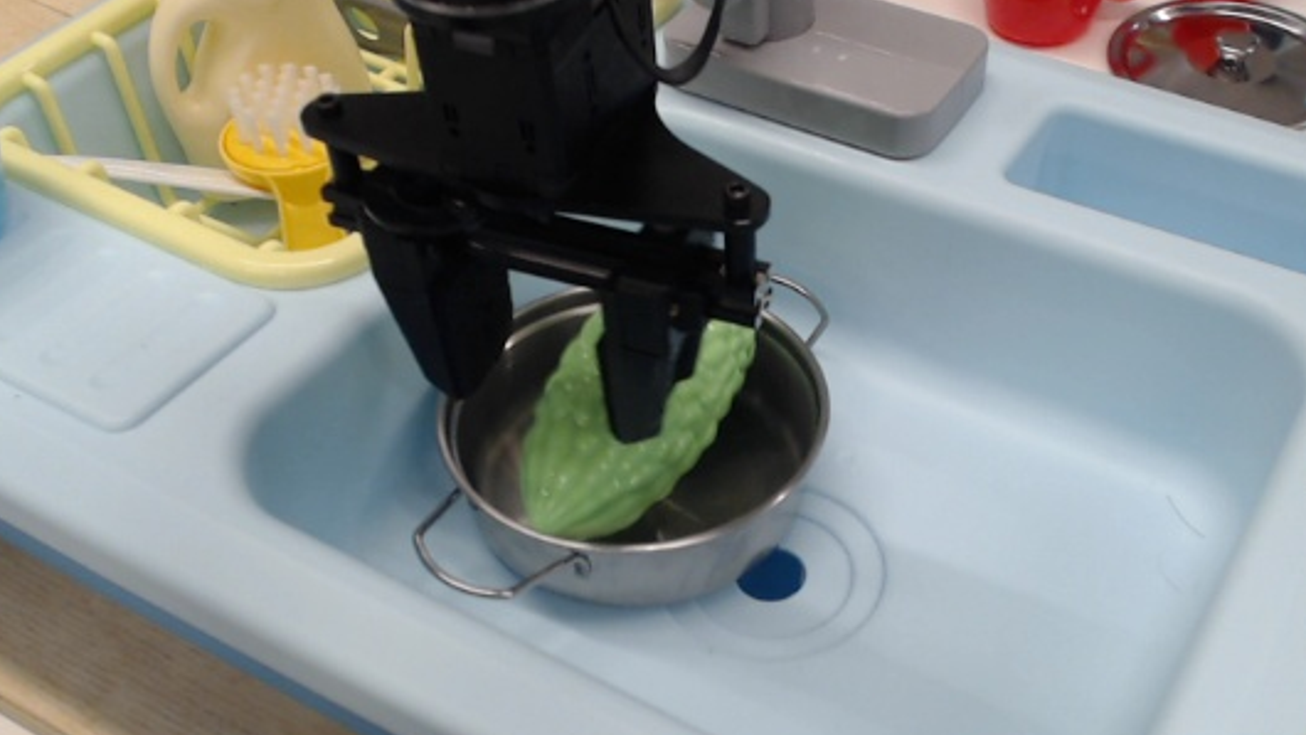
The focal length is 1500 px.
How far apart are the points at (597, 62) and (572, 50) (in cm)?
1.2
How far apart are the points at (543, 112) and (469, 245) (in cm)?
5.2
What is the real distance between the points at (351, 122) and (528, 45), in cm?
6.2
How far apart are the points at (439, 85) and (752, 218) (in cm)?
6.3
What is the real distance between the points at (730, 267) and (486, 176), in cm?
5.1
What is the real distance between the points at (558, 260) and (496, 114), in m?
0.040
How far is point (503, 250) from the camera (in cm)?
31.5
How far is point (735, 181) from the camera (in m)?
0.290
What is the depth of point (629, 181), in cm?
29.2
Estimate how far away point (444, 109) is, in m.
0.283
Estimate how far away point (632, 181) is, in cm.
29.2
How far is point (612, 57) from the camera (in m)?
0.292
